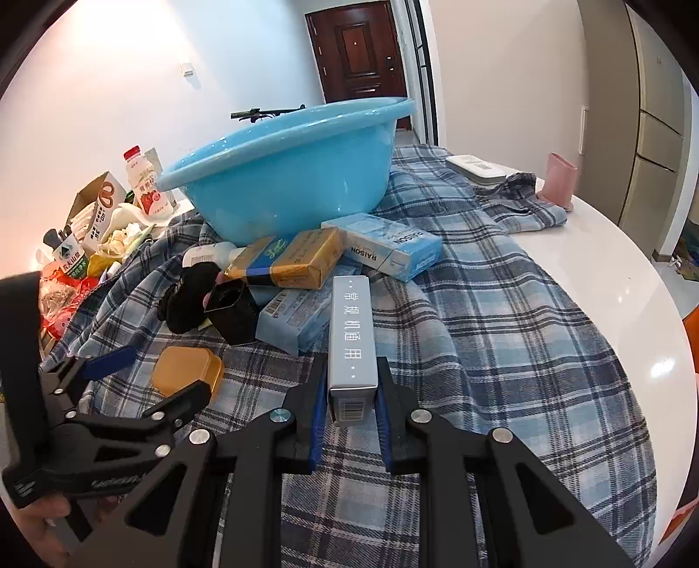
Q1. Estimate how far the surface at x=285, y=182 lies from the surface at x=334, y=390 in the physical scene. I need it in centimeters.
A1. Best guess: 16.0cm.

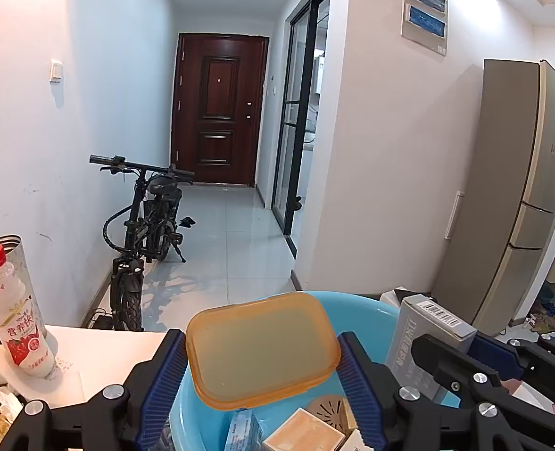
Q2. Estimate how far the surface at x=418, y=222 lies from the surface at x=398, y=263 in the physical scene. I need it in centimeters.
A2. Best guess: 29.1cm.

